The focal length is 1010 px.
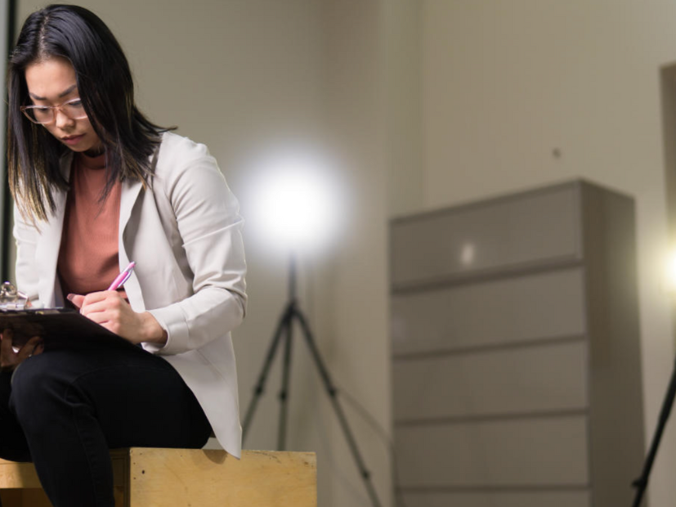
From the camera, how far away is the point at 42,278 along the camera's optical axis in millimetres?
1559

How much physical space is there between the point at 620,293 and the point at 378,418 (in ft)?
3.92

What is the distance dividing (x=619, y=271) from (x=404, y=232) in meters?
0.90

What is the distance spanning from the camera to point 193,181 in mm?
1504

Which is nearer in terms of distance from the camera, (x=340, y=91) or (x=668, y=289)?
(x=668, y=289)

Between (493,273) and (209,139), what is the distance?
1.38 m

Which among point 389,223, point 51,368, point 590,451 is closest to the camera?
point 51,368

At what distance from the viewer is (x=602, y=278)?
3.83 metres

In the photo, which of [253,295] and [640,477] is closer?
[640,477]

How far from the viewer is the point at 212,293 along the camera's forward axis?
4.71 feet

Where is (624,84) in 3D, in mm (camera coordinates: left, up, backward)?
(-1167, 689, -4223)

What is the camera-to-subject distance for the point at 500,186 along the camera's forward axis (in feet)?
14.9

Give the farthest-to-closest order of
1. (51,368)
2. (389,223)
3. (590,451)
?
(389,223) → (590,451) → (51,368)

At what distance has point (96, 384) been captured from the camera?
130 centimetres

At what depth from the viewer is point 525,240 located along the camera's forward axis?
12.8ft

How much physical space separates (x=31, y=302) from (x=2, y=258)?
1.99 metres

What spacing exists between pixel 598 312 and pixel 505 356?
0.39m

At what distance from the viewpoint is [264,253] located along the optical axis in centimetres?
465

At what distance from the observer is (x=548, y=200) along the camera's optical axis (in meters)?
3.86

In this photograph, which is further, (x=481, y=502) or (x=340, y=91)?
(x=340, y=91)

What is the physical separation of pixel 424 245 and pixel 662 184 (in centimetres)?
96

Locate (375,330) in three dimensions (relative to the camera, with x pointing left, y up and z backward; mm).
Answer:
(-167, -347, -4559)

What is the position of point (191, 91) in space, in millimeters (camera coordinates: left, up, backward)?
(643, 714, -4397)
